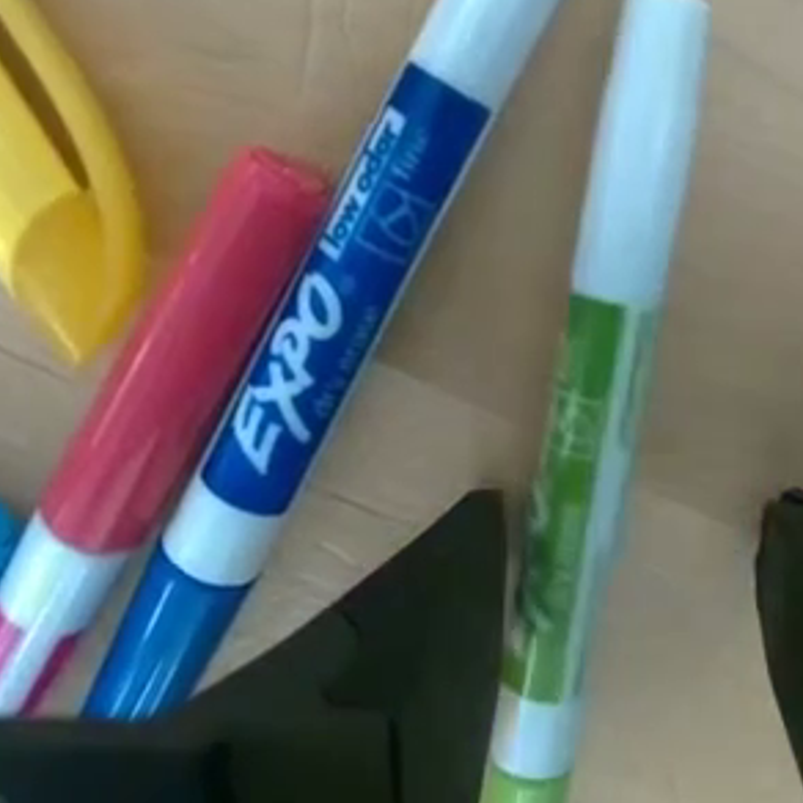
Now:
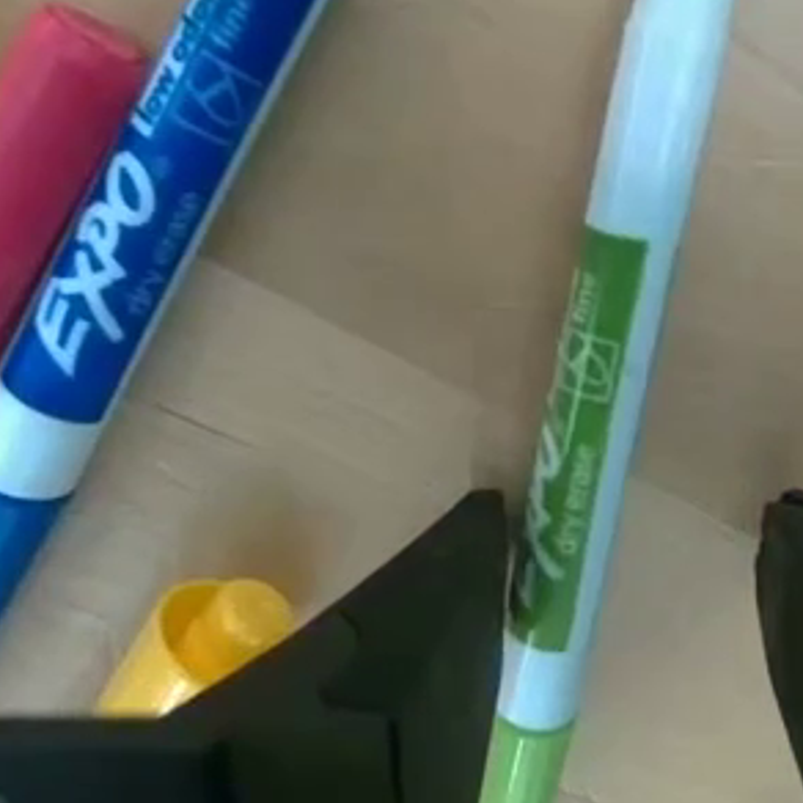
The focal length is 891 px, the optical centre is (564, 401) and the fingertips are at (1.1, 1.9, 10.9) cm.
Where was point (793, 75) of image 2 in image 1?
out of view
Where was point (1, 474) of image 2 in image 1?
[198, 562]
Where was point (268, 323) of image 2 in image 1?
[433, 416]
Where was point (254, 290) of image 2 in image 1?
[423, 388]
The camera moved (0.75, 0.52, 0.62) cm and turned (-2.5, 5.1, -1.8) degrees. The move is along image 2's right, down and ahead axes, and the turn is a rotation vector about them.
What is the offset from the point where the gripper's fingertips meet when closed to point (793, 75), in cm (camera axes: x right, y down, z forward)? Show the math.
Same point in image 1: out of view, so can't triangulate
Estimated depth ≈ 9.5 cm
Right of the camera = (x − centre x) × depth ÷ focal length = (793 − 564) × 9.5 ÷ 891 = 2.4 cm
Down from the camera = (y − centre y) × depth ÷ focal length = (75 − 401) × 9.5 ÷ 891 = -3.5 cm
From the fingertips = (right, down, depth) − fingertips = (2.4, -3.5, 9.5) − (1.1, 1.9, 10.9) = (1.3, -5.4, -1.4) cm
Would closing now pinch that exact spot? no
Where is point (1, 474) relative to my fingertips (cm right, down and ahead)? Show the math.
Same point in image 1: (198, 562)
Lens distortion: small
Corrected for the turn = (198, 562) rotated by (2.5, -5.1, 1.8) degrees = (100, 515)
Disparity in x = 100 − 1 = 99 px
Pixels from centre = 100 − 564 = -464 px
Depth = (focal length × move right − pixels from centre × move ahead) ÷ disparity = (891 × 0.75 − (-464) × 0.62) ÷ 99 = (668.25 − (-287.68)) ÷ 99 = 955.93 ÷ 99 = 9.7 cm
Right of the camera = (x − centre x) × depth ÷ focal length = (1 − 564) × 9.7 ÷ 891 = -6.1 cm
Down from the camera = (y − centre y) × depth ÷ focal length = (474 − 401) × 9.7 ÷ 891 = 0.8 cm
From the fingertips = (right, down, depth) − fingertips = (-6.1, 0.8, 9.7) − (1.1, 1.9, 10.9) = (-7.2, -1.1, -1.2) cm
Would closing now pinch that exact spot? no
